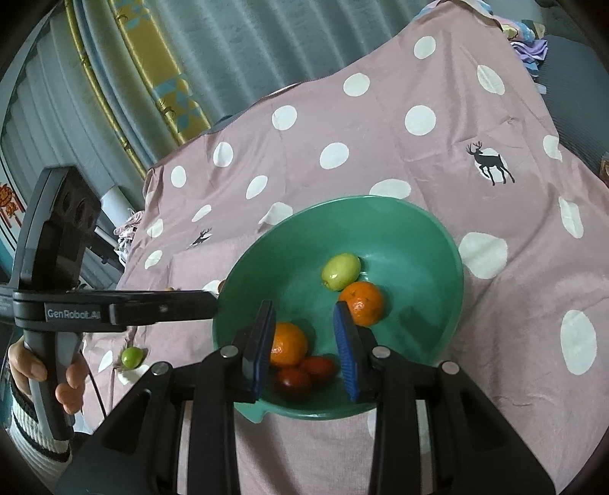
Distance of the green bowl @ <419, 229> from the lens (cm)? approx. 18.7 cm
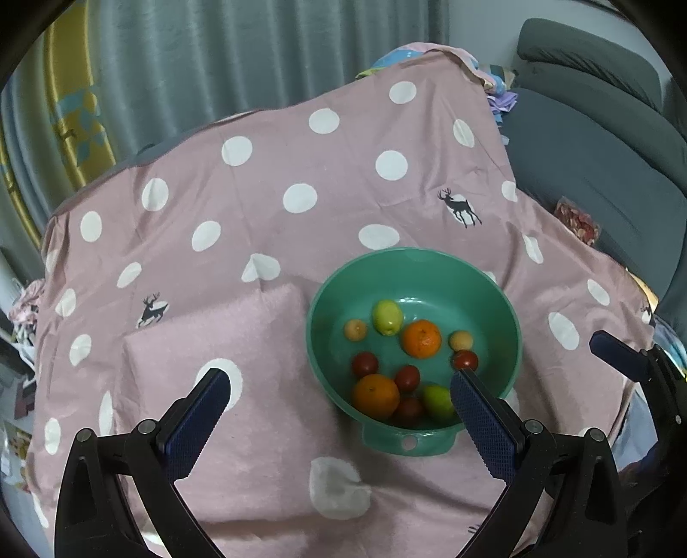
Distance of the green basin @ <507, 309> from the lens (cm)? approx. 22.9 cm
